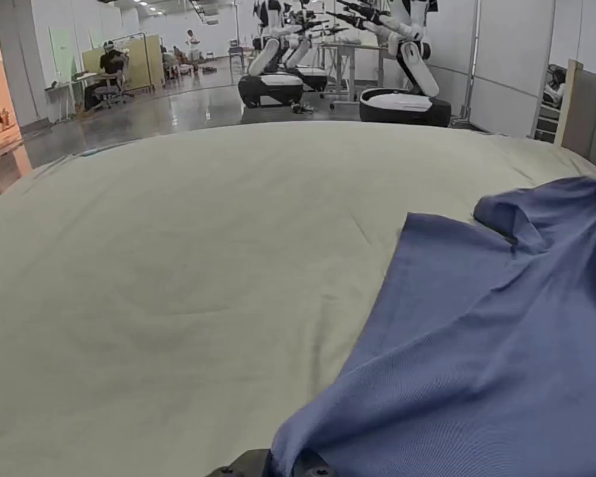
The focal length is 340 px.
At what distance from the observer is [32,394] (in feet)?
0.70

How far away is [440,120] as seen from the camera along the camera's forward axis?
244.3cm

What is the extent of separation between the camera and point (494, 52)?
2586 millimetres

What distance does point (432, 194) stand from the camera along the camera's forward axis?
53.4cm

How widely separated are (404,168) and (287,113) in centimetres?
311.5

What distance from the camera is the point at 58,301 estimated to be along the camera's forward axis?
320 mm

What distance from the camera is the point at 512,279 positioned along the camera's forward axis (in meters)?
0.32

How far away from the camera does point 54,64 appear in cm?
499.3

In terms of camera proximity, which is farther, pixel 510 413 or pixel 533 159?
pixel 533 159

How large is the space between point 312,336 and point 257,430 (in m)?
0.10

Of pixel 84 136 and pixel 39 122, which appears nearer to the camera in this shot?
pixel 84 136

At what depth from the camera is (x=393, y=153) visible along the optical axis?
2.358 ft

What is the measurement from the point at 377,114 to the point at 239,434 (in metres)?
2.64

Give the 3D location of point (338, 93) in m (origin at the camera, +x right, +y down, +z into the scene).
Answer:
(0.558, -2.033, 4.439)

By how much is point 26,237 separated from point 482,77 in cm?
370.2

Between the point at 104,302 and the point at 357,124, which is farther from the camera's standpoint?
the point at 357,124

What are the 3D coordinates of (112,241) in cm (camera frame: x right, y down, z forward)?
(-25.7, -0.5, 42.5)

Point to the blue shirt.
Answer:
[505, 365]
